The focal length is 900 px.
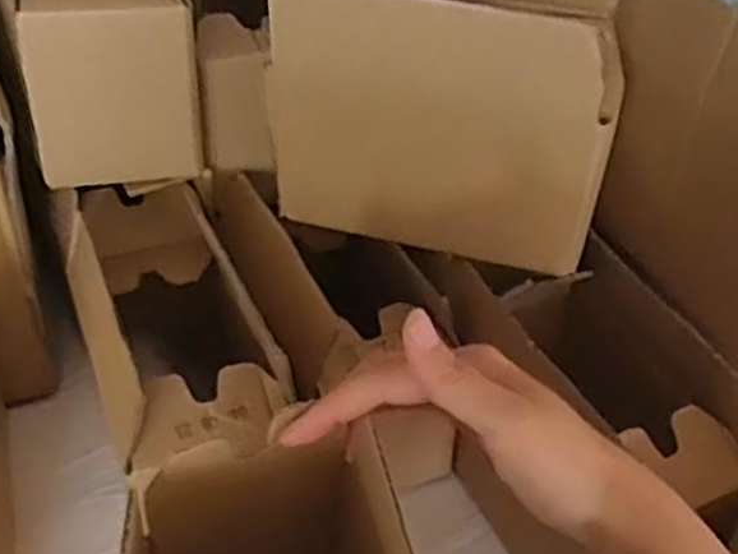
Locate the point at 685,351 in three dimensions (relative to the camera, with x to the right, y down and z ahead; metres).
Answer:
(0.175, 0.041, 0.491)

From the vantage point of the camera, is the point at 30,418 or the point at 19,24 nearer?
the point at 19,24

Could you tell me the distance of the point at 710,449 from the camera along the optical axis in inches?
18.26

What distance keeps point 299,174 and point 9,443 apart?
275 mm

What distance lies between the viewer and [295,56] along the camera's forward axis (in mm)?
468

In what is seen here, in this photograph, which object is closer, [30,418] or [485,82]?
[485,82]

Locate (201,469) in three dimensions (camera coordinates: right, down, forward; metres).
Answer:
(-0.064, 0.074, 0.347)

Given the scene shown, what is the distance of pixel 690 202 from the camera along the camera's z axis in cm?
47.6

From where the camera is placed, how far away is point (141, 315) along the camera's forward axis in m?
0.648

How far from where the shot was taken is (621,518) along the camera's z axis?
32.4 centimetres

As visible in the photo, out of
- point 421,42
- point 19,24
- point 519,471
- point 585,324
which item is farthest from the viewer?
point 585,324

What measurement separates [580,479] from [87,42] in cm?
36.4

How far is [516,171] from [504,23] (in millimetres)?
86

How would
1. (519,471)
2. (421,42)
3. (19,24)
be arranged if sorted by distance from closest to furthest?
(519,471), (421,42), (19,24)

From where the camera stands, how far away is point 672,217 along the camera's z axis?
0.492m

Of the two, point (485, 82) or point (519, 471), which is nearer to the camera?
point (519, 471)

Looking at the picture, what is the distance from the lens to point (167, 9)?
0.515 meters

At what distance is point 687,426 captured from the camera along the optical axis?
471 mm

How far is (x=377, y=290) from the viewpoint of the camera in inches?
26.91

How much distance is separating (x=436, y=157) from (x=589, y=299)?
148mm

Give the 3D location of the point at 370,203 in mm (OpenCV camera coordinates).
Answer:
(1, -42, 526)

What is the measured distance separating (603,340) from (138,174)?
308 mm

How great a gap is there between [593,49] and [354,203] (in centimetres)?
17.3
